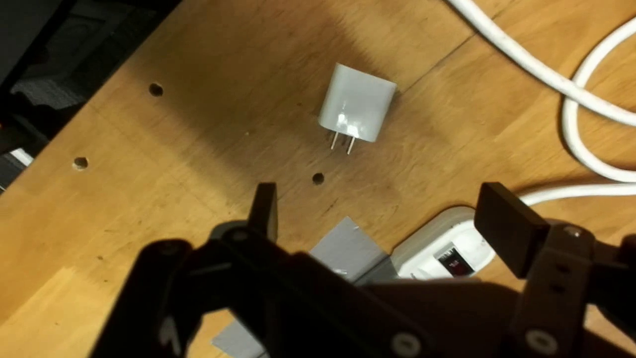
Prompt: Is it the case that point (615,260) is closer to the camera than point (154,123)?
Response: yes

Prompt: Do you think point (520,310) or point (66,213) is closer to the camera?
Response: point (520,310)

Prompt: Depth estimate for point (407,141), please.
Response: about 27.9 centimeters

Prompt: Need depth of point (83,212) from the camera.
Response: about 28.1 centimeters

